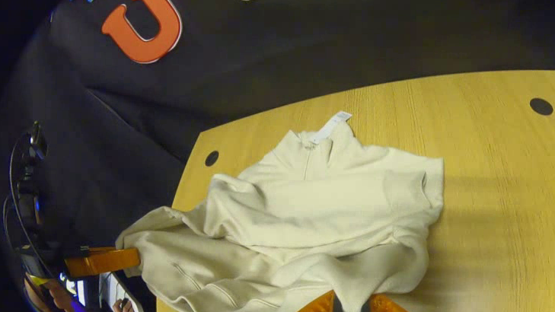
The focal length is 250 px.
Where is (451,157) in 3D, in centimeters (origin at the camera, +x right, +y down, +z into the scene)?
(29.7, -0.3, 34.4)

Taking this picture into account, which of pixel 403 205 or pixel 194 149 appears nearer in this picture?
pixel 403 205

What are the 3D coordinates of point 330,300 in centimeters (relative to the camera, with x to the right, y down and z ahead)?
(2.4, 9.0, 11.0)

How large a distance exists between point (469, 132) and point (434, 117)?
0.09 metres

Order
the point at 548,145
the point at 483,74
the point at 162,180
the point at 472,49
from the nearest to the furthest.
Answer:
the point at 548,145
the point at 472,49
the point at 483,74
the point at 162,180

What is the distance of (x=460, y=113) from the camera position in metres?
0.39

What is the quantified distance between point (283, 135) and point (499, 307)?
0.60 m

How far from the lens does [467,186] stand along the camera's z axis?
297 millimetres

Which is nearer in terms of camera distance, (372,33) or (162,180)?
(372,33)

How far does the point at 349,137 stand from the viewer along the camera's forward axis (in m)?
0.48

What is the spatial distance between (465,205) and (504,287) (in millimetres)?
162

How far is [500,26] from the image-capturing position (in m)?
0.27

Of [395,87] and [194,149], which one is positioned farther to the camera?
[194,149]

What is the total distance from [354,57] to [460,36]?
9.64 inches

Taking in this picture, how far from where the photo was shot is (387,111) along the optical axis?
0.49 m

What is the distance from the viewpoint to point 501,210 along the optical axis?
0.24m

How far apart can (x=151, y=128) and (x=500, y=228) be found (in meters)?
1.07

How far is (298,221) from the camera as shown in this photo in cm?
40.5

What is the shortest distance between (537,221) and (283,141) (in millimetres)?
545

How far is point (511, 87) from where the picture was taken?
34.8 cm

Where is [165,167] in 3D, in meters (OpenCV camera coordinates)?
(-0.486, 0.039, 0.969)

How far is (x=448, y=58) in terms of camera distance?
0.41 m

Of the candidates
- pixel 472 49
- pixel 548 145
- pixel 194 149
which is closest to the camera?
pixel 548 145
